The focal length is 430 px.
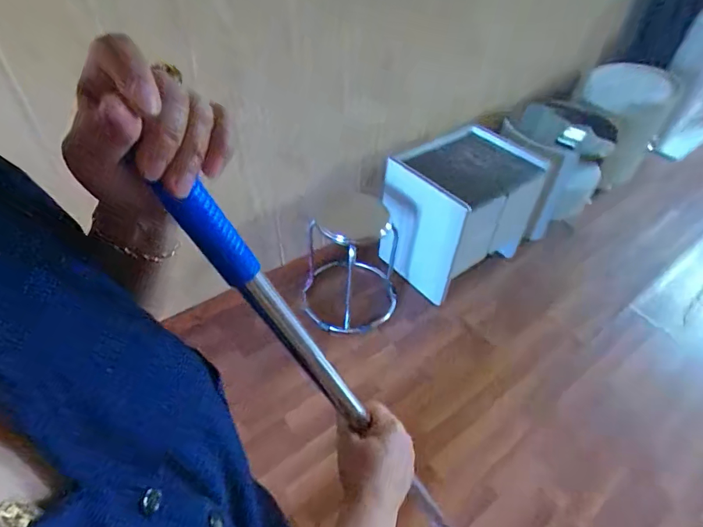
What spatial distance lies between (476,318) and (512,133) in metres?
0.916

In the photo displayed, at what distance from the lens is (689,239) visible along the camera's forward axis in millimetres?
2093

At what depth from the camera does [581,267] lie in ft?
5.516

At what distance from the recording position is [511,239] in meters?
1.823

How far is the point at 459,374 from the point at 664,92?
161.8 centimetres

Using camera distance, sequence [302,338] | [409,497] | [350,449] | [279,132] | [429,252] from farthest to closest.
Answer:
[429,252] > [279,132] > [409,497] > [350,449] > [302,338]

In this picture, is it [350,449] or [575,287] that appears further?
[575,287]

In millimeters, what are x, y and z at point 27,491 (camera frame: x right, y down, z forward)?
(-139, 98, 185)

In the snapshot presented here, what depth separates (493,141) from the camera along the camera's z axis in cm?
164.7

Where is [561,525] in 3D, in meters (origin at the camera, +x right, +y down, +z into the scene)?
(0.621, 0.774, 1.268)

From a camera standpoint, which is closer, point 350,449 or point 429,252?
point 350,449

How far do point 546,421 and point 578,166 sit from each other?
1.086m

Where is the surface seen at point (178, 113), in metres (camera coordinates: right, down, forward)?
(-0.090, -0.078, 0.223)

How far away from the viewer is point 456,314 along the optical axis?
165.8cm

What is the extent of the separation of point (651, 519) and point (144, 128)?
154.9 centimetres

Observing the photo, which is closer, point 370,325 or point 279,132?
point 279,132

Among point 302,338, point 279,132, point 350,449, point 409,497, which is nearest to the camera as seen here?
point 302,338

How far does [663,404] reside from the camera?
1.542 metres

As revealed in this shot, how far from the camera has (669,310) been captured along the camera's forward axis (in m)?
1.719

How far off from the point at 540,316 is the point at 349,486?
136.4 centimetres

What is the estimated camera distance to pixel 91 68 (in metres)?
0.212

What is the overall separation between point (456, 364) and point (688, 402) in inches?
32.47

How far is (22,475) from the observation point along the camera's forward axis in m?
0.185
